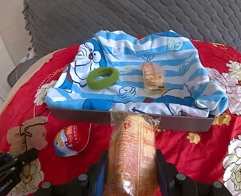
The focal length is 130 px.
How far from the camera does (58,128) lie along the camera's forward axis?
0.230 metres

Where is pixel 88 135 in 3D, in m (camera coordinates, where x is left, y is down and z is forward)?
(0.050, 0.055, 0.184)

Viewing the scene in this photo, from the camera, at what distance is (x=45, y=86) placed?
33.2 centimetres

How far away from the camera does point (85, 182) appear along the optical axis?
2.51 inches

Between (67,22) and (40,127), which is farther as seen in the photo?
(67,22)

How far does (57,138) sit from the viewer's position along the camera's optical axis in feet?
0.564

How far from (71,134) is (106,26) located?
0.533 m

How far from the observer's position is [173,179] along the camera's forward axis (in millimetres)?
63

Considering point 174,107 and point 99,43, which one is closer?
point 174,107

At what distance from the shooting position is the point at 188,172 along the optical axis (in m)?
0.122

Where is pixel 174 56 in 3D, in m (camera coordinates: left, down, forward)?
(-0.130, -0.108, 0.284)

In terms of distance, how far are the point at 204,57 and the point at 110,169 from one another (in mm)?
378

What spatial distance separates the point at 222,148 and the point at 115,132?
151 mm

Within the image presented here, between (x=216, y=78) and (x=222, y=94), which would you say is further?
(x=216, y=78)

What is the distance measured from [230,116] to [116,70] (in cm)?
25.1

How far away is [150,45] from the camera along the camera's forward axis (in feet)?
0.958

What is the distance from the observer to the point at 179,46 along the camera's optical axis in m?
0.264

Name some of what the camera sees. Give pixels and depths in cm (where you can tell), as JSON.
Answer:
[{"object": "grey quilted cover", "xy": [154, 7]}, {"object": "small biscuit packet", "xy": [153, 77], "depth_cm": 22.7}, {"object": "wrapped snack packet", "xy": [132, 161], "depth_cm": 8.3}, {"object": "blue-striped cartoon cloth", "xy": [133, 48], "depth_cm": 31.3}, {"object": "shallow grey tray", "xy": [185, 123], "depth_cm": 15.7}, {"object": "green fuzzy hair band", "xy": [102, 78]}]
